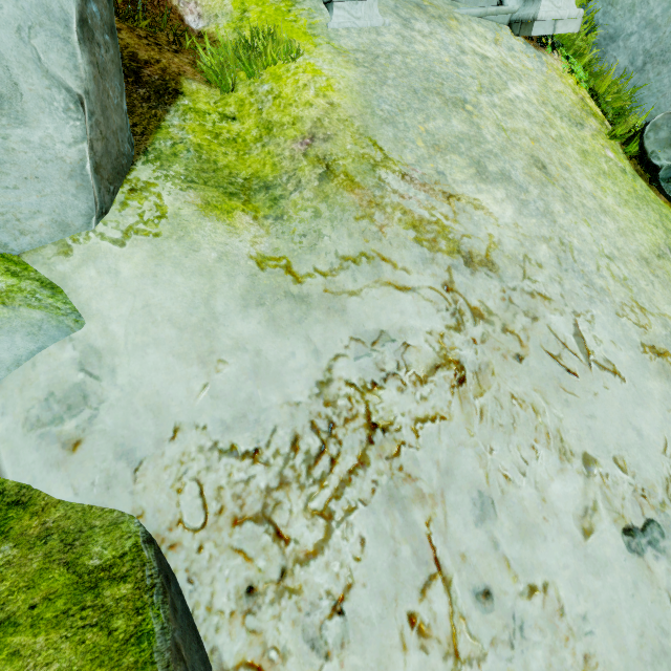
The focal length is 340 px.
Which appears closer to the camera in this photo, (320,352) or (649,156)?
(320,352)

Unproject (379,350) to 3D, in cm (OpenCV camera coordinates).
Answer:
(28, 10, 217)

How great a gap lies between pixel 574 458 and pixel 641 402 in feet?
2.35

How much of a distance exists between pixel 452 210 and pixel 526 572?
244cm

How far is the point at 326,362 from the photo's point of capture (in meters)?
2.09

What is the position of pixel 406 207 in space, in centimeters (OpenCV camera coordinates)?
(53, -96, 250)

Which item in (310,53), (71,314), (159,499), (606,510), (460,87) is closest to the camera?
(159,499)

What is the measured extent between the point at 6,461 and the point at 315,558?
165 centimetres

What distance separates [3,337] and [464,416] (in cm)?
258

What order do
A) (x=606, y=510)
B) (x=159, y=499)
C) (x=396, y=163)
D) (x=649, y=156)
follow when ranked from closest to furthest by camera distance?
(x=159, y=499)
(x=606, y=510)
(x=396, y=163)
(x=649, y=156)

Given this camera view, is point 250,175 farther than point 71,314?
Yes

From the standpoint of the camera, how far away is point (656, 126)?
3.71 metres

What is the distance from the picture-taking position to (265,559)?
172cm

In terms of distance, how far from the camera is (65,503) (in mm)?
1648

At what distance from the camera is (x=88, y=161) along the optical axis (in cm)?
182

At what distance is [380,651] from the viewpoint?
1.68m

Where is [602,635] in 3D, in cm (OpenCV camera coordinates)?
(150, 169, 188)

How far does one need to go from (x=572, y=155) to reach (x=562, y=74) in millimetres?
1711

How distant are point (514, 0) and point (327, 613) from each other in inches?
255

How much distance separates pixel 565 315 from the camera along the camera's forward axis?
96.9 inches

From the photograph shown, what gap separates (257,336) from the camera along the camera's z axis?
6.73 ft

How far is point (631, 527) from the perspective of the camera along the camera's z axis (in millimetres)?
2051

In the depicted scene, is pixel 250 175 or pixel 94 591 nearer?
pixel 94 591
